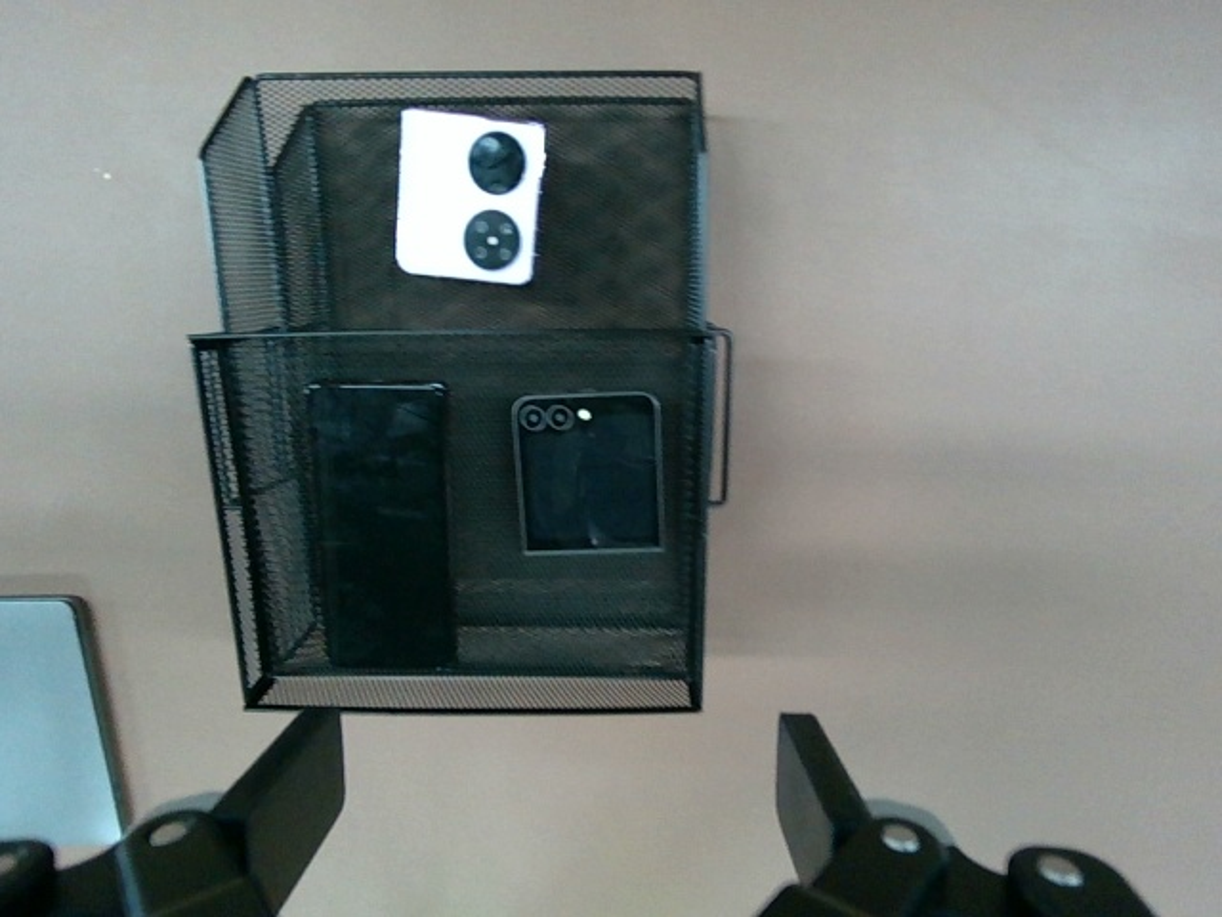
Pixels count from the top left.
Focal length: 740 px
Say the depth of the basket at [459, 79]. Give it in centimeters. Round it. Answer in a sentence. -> Measured from the camera, the basket at [459, 79] is 45 centimeters away.
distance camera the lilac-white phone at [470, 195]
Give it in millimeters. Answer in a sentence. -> In this image, the depth of the lilac-white phone at [470, 195] is roughly 396 millimeters.
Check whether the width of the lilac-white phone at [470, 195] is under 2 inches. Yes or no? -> no
